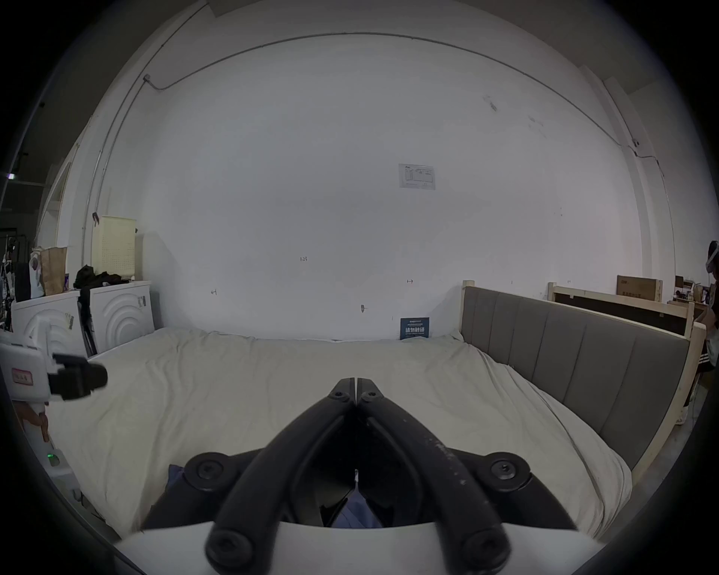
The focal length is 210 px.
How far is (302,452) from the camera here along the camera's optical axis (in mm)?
52

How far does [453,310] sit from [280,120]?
1677mm

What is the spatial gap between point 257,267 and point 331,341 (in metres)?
0.618

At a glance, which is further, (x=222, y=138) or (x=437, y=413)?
(x=222, y=138)

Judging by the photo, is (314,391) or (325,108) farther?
(325,108)

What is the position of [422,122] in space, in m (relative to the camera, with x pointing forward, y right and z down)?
(1.090, 0.415, -1.091)

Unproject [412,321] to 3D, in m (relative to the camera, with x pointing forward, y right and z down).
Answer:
(1.209, 0.306, 0.192)

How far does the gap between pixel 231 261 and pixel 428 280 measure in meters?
1.204

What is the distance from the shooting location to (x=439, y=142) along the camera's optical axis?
1107mm

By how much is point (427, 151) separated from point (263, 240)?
115.3 centimetres

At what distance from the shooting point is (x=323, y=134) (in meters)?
1.096

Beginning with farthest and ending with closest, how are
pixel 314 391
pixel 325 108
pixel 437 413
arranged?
pixel 325 108 → pixel 314 391 → pixel 437 413

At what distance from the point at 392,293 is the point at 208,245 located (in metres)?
1.225

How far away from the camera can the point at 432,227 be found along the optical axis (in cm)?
116.3

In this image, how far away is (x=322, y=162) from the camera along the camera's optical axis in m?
1.118

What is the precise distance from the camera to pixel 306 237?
116.1 centimetres

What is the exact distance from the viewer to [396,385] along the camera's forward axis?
25.99 inches

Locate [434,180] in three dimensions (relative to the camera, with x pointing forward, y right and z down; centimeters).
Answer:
(113.5, 45.4, -65.5)

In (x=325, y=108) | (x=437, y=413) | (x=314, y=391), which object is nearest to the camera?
(x=437, y=413)

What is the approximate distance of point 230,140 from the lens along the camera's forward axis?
42.51 inches

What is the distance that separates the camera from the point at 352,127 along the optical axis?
109.3 cm

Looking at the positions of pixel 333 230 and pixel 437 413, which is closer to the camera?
pixel 437 413

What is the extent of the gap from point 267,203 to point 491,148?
1.555 m
